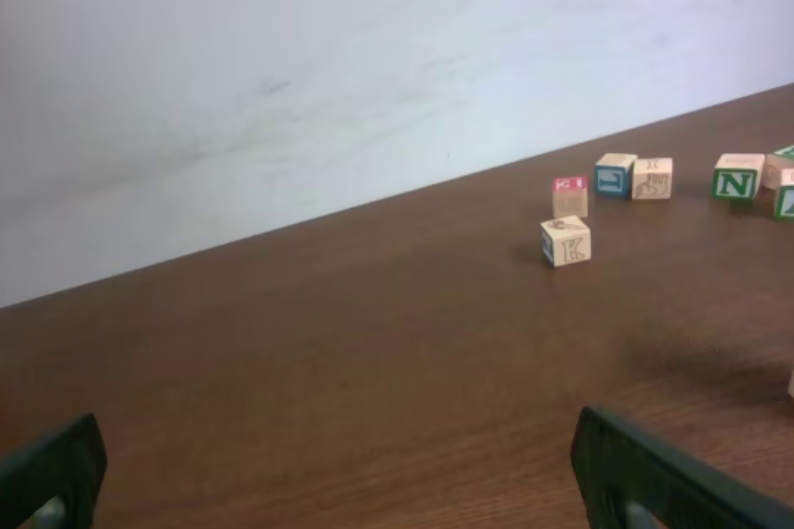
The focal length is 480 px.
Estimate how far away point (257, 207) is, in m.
0.619
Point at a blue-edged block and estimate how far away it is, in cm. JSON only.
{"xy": [610, 176], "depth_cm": 47.2}
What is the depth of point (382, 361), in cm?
36.7
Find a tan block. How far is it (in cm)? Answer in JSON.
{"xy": [653, 176], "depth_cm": 43.9}
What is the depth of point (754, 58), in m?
0.571
